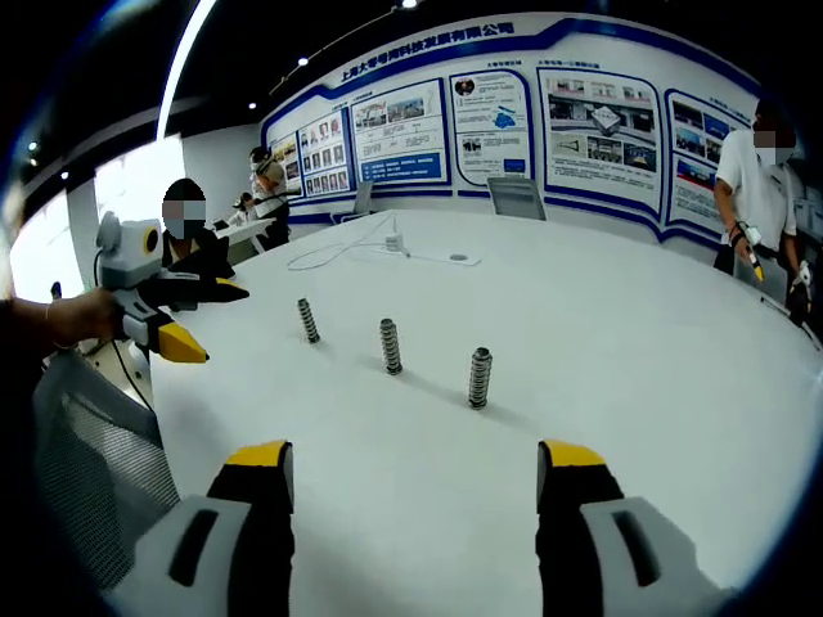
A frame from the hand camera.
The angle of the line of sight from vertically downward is 62 deg.
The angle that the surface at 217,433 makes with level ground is 0 deg.
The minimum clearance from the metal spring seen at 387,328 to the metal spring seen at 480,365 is 3 inches.
